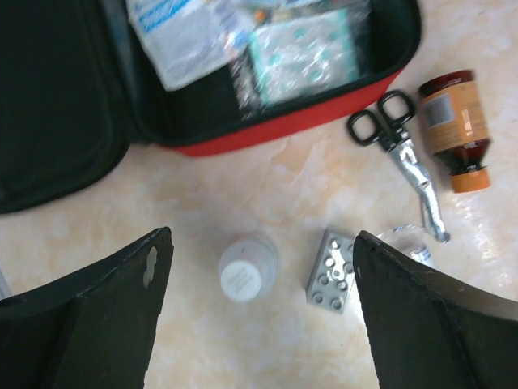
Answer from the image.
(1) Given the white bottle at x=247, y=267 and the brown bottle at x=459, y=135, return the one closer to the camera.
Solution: the white bottle
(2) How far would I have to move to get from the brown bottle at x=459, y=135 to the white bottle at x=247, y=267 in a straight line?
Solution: 200 millimetres
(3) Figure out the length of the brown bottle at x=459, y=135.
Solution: 97 millimetres
